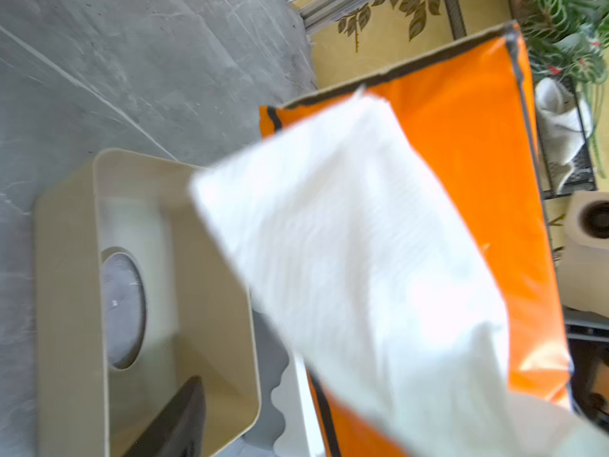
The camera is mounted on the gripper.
The separation between the fingertips and the tissue box at (120, 207) measures 24 centimeters.
